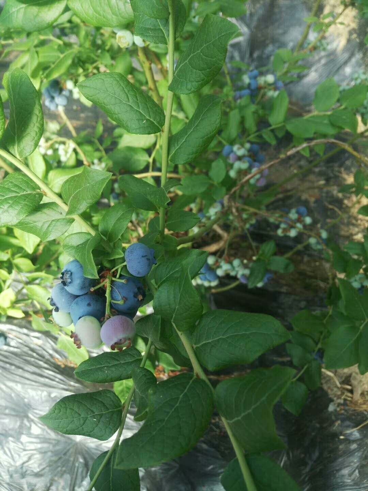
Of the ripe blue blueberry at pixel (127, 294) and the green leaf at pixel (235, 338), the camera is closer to the green leaf.
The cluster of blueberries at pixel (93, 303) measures 43 millimetres across.
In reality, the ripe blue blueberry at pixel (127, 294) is 16 millimetres wide.
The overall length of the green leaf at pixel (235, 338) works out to 36 millimetres.
